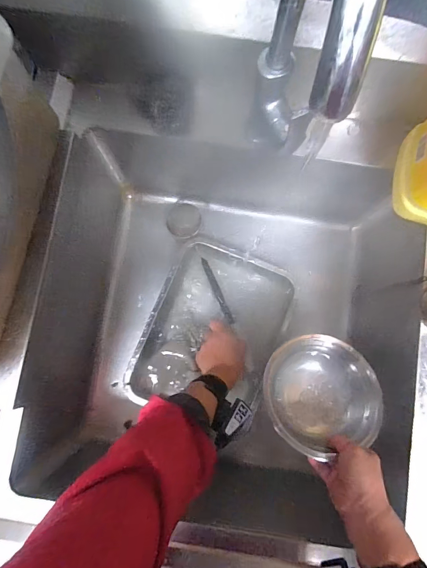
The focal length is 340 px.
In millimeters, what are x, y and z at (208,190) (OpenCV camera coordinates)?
(-11, -207, 763)

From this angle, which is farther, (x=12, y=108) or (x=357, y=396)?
(x=357, y=396)

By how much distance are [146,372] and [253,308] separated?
0.244 metres

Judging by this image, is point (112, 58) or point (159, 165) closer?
point (112, 58)

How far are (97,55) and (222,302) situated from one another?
46.0 cm

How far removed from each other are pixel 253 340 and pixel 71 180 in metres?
0.433

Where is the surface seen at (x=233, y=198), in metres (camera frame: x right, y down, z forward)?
(0.044, -0.190, 0.766)

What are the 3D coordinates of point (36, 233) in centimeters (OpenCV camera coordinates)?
(-24.1, -6.9, 47.0)

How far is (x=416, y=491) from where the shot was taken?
0.447m

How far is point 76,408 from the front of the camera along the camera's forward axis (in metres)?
0.622

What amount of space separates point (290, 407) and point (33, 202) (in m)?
0.475

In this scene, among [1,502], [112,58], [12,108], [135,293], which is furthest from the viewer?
[135,293]

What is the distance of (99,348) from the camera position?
0.688m

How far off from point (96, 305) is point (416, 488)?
1.908 feet

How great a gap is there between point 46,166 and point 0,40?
15.3 centimetres

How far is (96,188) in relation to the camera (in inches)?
23.18

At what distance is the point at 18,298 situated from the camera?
45.5 cm

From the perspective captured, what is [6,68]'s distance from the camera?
1.150 ft

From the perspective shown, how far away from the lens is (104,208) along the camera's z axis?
65.3cm

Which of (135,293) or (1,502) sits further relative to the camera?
(135,293)

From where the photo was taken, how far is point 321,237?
73.2cm

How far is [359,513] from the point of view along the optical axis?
15.56 inches

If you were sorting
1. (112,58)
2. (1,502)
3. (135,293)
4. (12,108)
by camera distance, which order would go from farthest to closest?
(135,293)
(112,58)
(1,502)
(12,108)
